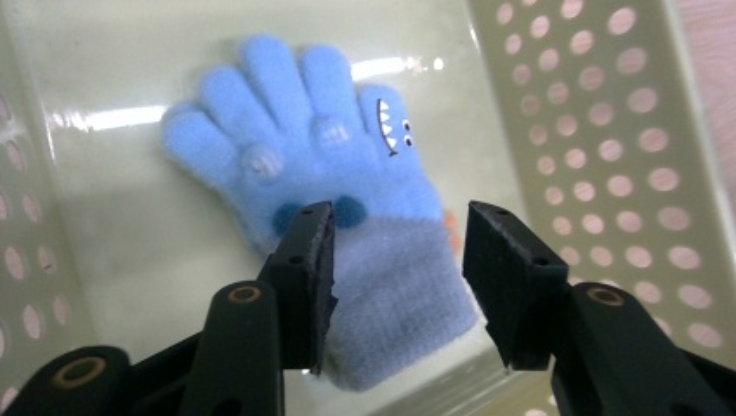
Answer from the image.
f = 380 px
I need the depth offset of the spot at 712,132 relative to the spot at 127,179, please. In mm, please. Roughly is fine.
Subtracting the depth of the spot at 127,179 from that of the spot at 712,132 gives 140 mm.
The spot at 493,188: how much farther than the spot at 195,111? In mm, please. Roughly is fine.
Taking the spot at 195,111 as the reference, the spot at 493,188 is farther away by 62 mm.
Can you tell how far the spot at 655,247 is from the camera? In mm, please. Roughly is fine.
The spot at 655,247 appears at a camera distance of 146 mm.
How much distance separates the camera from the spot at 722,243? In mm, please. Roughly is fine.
In this image, the depth of the spot at 722,243 is roughly 128 mm.
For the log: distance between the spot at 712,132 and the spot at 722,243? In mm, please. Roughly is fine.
The estimated distance from the spot at 722,243 to the spot at 712,132 is 208 mm.
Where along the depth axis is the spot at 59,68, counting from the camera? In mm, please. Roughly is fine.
The estimated depth of the spot at 59,68 from the camera is 128 mm.
